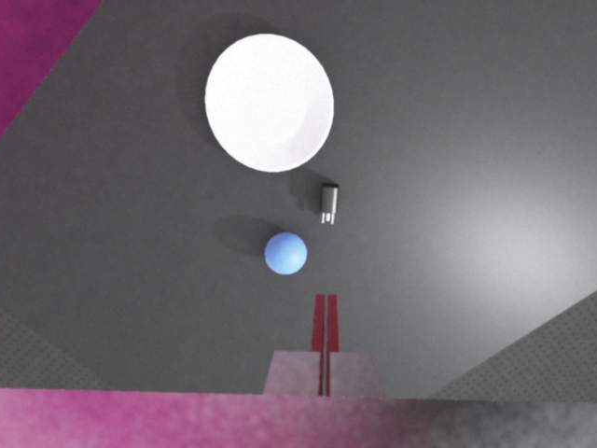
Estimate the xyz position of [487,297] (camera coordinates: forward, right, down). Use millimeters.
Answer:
(439, 298, 115)

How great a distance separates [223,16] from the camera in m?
0.36

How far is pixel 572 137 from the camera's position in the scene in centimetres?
35.8

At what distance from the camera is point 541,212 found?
15.39 inches

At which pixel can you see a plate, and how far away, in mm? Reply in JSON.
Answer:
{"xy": [269, 103], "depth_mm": 382}

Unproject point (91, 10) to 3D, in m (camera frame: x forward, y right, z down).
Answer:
(0.585, -0.368, -0.387)

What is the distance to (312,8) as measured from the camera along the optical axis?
349mm

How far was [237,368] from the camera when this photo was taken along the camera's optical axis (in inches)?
20.60

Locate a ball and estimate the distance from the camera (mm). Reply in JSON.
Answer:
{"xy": [285, 253], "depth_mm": 389}

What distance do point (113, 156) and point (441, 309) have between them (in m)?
0.53

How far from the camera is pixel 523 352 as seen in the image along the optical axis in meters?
1.15

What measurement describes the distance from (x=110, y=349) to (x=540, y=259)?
0.70 meters

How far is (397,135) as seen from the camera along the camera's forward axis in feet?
1.25

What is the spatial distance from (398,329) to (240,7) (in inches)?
19.52

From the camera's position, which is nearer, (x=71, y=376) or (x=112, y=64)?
(x=112, y=64)

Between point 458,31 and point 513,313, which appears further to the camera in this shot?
point 513,313

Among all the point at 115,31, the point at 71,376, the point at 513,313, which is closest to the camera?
the point at 115,31

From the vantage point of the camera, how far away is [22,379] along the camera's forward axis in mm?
1418

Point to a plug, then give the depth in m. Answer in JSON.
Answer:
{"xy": [329, 199], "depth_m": 0.382}

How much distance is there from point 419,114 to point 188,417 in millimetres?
401
